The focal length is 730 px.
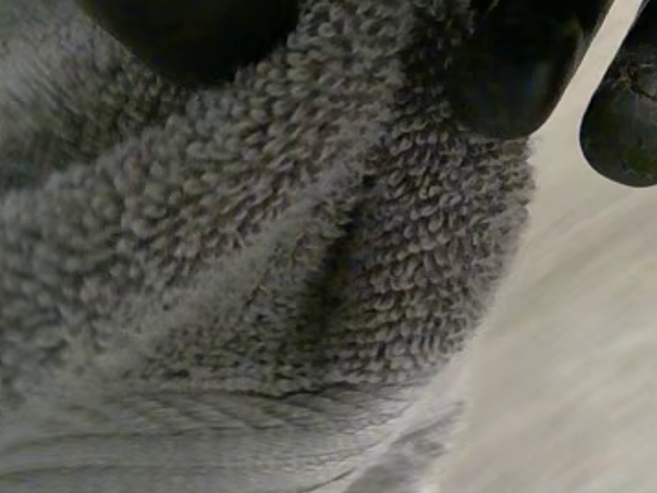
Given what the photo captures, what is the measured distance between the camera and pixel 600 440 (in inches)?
20.05

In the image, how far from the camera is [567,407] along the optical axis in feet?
1.725

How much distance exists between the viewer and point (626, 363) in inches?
20.24

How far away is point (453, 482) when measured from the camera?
1.801 ft

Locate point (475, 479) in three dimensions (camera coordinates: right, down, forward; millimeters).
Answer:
(110, 171, 543)

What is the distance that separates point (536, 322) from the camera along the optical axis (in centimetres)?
55.2

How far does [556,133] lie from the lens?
584 mm

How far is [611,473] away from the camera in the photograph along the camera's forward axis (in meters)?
0.501

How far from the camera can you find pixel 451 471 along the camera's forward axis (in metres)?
0.552

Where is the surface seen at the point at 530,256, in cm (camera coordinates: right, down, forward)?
(16.1, 0.8, 56.7)

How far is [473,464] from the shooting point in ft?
1.792
